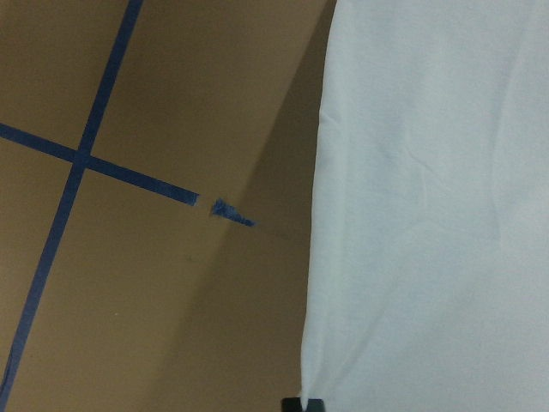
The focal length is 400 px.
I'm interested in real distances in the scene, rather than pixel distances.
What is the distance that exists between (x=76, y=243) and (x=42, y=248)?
0.027 metres

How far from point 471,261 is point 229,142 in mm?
198

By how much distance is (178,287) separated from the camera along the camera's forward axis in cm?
30.4

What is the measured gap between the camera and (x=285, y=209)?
0.298m

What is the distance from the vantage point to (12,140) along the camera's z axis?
302 mm

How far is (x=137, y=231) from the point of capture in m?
0.303

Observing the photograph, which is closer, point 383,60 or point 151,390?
point 383,60

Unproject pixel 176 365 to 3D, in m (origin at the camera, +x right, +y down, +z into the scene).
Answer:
(-0.076, 0.121, 0.307)

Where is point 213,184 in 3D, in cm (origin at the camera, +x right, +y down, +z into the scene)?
(-4.6, -1.8, 30.0)

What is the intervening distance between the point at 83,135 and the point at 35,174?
0.158ft

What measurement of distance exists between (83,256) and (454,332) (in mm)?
283

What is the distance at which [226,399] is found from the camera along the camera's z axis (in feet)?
1.006

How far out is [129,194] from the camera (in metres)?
0.302

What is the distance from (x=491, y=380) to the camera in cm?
29.5

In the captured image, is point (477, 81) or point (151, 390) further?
point (151, 390)

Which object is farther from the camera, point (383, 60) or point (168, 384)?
point (168, 384)

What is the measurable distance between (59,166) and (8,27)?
111mm

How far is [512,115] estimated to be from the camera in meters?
0.290

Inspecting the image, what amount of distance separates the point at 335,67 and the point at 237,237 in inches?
5.67

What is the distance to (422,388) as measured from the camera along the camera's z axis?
0.967 feet

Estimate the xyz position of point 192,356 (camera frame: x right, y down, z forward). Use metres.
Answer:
(-0.063, 0.114, 0.306)
